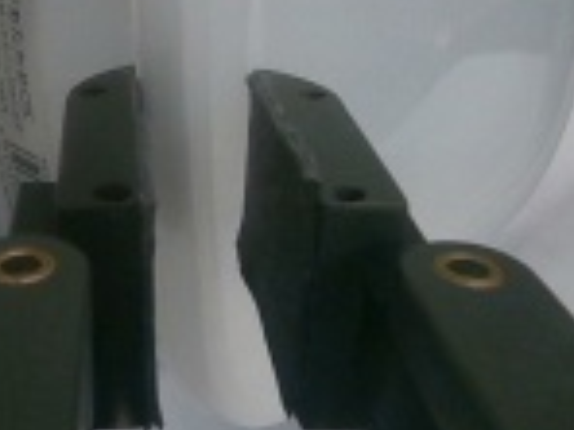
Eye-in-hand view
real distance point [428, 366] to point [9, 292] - 0.03 m
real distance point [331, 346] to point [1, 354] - 0.04 m
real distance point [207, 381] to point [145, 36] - 0.05 m
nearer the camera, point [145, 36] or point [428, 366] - point [428, 366]
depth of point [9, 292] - 0.07 m
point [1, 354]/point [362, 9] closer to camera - point [1, 354]
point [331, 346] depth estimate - 0.09 m
